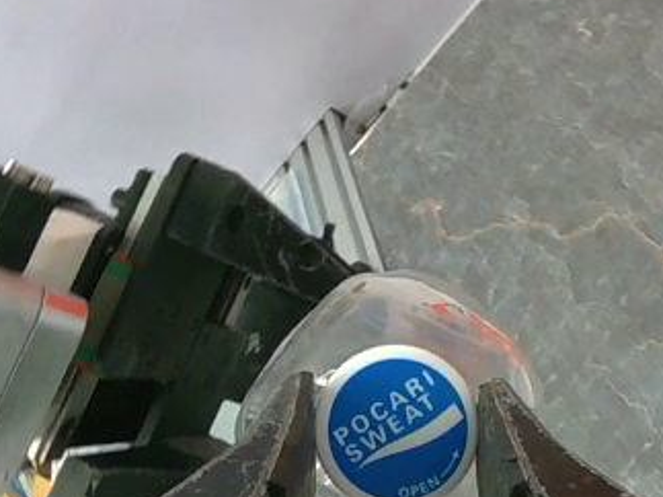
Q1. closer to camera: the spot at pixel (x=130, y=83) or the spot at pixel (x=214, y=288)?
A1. The spot at pixel (x=214, y=288).

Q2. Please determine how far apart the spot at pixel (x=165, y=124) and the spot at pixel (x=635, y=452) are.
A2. 55.2 cm.

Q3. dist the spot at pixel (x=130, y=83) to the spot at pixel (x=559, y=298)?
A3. 46.3 cm.

